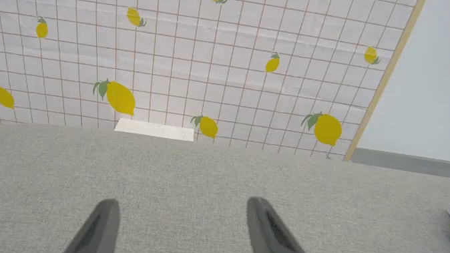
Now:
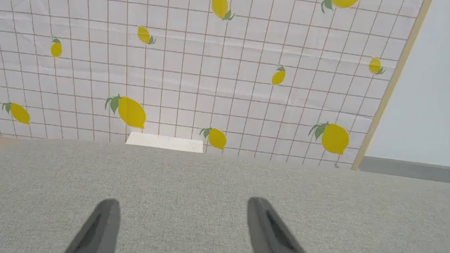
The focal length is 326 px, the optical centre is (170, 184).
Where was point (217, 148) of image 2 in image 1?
[208, 137]
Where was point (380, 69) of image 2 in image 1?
[376, 59]
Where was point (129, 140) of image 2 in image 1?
[118, 127]
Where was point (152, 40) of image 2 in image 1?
[143, 22]
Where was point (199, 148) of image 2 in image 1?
[189, 136]
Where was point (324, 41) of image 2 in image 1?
[320, 28]
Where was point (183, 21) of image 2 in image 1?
[175, 3]
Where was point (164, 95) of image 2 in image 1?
[154, 81]
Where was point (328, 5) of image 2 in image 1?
out of view
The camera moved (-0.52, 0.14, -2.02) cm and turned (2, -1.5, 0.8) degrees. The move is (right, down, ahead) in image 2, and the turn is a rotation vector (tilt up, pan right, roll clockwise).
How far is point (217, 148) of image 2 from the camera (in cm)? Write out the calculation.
In image 1: (208, 137)
Lens distortion: small
Corrected for the turn = (208, 137) rotated by (-2, 1.5, -0.8) degrees = (216, 148)
Disparity in x = 216 − 217 = -1 px, too small to triangulate
Depth by eye ≈ 95.8 cm
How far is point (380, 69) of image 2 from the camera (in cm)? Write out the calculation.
In image 1: (376, 59)
Lens distortion: small
Corrected for the turn = (376, 59) rotated by (-2, 1.5, -0.8) degrees = (384, 67)
Disparity in x = 384 − 380 = 4 px, too small to triangulate
Depth by eye ≈ 80.6 cm
